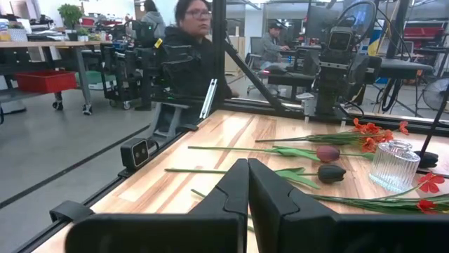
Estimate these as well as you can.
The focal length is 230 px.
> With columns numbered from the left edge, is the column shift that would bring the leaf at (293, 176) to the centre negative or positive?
Negative
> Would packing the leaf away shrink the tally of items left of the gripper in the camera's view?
No
